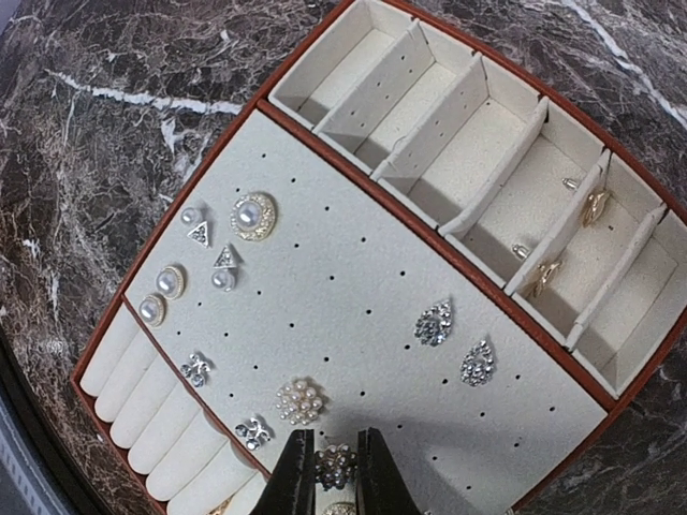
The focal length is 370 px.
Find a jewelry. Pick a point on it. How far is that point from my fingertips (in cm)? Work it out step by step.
Where the fingertips would meet: pixel (334, 444), depth ~ 9.4 cm
Jewelry: pixel (253, 214), depth ~ 10.9 cm
Ahead = object depth - fingertip depth = 10.9 - 9.4 = 1.5 cm
Right of the fingertips ~ -2.4 cm
Down from the fingertips ~ -6.5 cm
Straight-line distance = sqrt(ahead**2 + right**2 + down**2) = sqrt(1.5**2 + (-2.4)**2 + (-6.5)**2) = 7.1 cm
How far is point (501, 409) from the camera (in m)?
0.09
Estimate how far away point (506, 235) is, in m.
0.11
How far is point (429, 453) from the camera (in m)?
0.09
